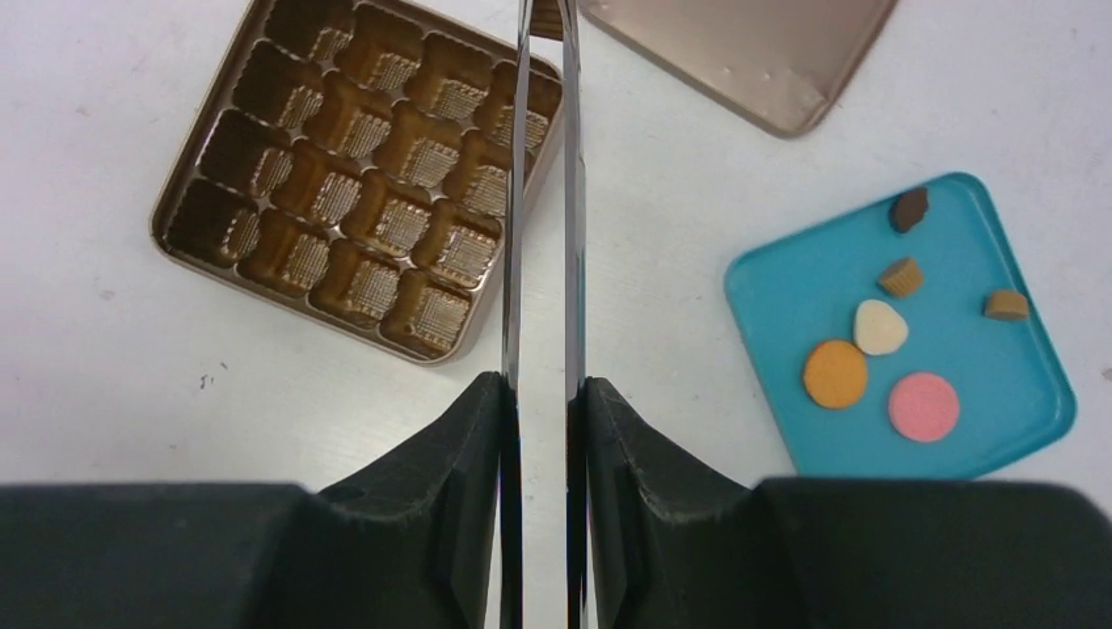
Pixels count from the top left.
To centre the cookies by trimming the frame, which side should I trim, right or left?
left
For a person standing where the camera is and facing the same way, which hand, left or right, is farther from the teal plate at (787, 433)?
left
